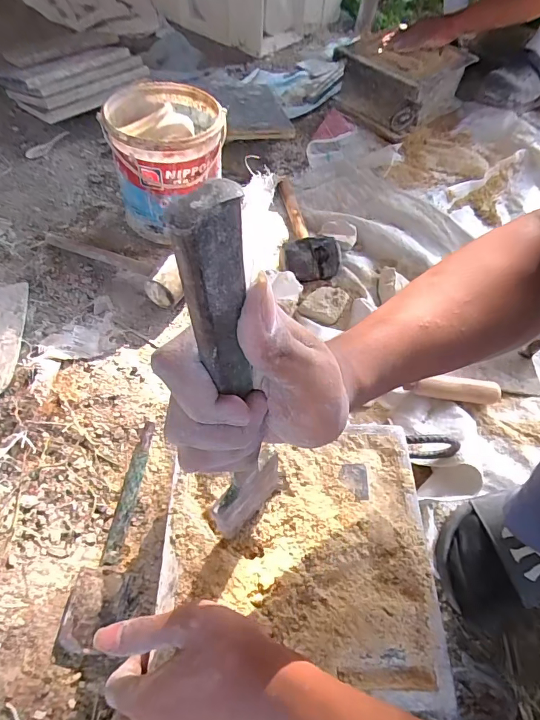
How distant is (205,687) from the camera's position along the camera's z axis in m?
0.263

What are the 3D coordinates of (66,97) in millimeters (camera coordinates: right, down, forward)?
(-413, -534, 846)

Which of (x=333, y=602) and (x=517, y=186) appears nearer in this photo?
(x=333, y=602)

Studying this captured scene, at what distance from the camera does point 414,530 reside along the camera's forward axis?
37.0 centimetres

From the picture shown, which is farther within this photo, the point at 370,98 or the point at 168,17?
the point at 168,17

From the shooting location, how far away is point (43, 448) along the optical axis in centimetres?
52.7

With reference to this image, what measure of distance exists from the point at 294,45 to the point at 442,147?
569 mm

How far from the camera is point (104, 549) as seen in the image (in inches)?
17.89

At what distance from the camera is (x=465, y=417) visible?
0.567 m

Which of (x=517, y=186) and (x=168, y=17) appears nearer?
(x=517, y=186)

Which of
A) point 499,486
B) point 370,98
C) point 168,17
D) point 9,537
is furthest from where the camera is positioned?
point 168,17

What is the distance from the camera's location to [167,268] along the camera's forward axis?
634 mm

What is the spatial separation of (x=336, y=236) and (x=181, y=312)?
31.8 centimetres

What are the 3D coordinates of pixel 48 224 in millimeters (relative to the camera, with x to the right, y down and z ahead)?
(-405, -248, 762)

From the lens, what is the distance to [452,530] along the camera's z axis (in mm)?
489

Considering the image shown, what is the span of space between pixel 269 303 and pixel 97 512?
0.451 m

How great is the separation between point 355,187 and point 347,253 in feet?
0.550

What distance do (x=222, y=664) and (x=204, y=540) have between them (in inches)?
3.92

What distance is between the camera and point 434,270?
0.992 feet

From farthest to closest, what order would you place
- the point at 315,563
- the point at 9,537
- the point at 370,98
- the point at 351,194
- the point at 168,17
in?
the point at 168,17
the point at 370,98
the point at 351,194
the point at 9,537
the point at 315,563

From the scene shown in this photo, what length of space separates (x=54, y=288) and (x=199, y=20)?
93.2 centimetres

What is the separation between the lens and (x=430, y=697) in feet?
1.002

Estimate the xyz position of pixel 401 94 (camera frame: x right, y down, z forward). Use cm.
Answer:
(30.0, -60.8, 95.1)
